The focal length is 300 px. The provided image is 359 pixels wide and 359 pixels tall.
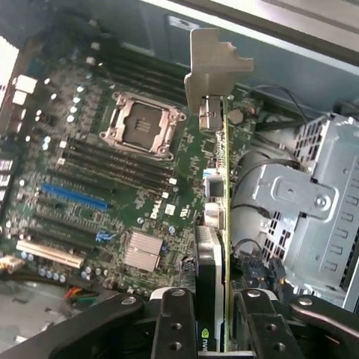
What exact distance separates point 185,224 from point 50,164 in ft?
0.649

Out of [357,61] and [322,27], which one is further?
[322,27]

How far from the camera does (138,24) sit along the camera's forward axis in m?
0.324

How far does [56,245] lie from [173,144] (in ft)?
0.675

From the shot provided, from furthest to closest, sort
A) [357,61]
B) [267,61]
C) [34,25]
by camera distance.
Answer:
[34,25] → [267,61] → [357,61]

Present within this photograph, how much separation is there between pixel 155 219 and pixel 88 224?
0.295 feet

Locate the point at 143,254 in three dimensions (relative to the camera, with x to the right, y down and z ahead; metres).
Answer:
(-0.046, 0.099, 0.388)

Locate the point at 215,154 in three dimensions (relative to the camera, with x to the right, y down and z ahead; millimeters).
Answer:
(48, -33, 395)

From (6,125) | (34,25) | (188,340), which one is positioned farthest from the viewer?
(6,125)

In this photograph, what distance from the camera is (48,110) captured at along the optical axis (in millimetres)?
400

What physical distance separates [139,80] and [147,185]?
141 mm

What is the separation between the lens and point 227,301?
12.1 centimetres

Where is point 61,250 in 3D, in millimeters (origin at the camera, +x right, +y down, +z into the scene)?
(-158, 95, 399)

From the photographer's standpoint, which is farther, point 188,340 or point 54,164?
point 54,164

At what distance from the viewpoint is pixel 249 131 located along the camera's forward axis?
0.394 m

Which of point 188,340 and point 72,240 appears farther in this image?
point 72,240

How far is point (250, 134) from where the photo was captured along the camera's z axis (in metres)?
0.394

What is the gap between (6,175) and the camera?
387 mm

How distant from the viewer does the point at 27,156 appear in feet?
1.320

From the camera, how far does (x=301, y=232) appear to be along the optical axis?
313 mm

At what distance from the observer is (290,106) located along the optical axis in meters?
0.392

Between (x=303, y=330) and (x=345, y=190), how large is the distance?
0.863 feet

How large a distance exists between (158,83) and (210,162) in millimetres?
125
